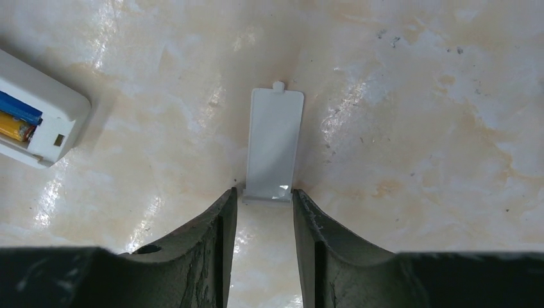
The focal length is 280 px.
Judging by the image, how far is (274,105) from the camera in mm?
129

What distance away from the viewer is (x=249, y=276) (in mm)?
179

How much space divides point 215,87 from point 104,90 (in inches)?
2.05

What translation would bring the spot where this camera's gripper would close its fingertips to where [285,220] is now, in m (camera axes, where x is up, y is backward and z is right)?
(-0.016, -0.010, 0.011)

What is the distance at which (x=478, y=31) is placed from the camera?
0.374ft

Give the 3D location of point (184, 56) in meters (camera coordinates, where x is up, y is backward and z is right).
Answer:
(0.043, -0.120, -0.038)

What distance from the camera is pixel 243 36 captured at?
0.382 ft

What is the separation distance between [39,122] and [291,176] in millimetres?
115

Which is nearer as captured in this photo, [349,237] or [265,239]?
[349,237]

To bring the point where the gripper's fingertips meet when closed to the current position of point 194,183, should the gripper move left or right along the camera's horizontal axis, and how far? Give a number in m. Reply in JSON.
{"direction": "left", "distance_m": 0.038}

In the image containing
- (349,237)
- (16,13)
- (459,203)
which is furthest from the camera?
(459,203)

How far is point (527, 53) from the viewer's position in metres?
0.117

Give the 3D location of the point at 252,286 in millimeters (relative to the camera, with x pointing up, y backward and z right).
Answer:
(-87, -184, -13)

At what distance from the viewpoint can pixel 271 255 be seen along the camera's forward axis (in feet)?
0.562

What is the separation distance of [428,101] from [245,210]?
0.108m

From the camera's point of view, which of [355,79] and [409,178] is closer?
[355,79]

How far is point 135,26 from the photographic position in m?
0.115

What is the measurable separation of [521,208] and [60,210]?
26.1cm

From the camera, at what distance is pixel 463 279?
3.2cm

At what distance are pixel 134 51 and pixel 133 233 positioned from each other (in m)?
0.106

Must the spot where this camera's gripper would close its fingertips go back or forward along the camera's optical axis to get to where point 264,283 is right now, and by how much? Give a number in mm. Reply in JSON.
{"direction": "forward", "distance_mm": 33}

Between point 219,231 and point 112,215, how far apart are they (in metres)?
0.101

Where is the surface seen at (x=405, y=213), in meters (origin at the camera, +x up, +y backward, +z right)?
(-0.032, -0.155, 0.075)

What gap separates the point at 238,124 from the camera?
0.439 feet

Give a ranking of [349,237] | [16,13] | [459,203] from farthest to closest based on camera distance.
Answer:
1. [459,203]
2. [16,13]
3. [349,237]

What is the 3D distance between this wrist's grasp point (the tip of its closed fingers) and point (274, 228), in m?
0.026

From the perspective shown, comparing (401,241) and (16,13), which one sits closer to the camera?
(16,13)
